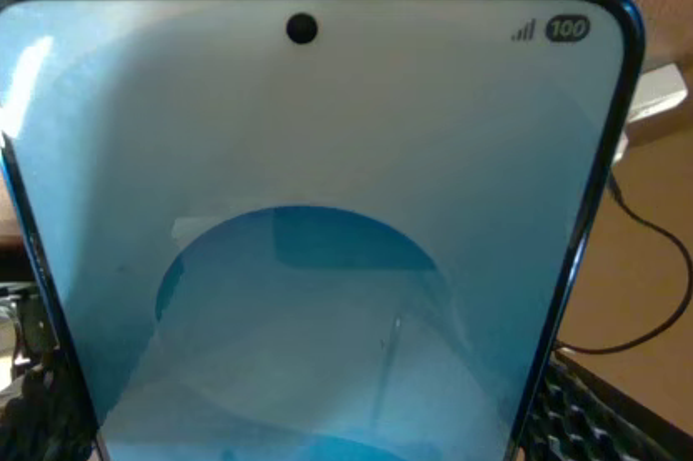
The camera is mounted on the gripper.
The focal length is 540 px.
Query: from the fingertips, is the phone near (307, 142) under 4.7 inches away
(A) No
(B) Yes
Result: B
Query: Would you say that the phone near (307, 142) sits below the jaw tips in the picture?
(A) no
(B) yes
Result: A
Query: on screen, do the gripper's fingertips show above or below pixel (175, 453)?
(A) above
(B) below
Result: A
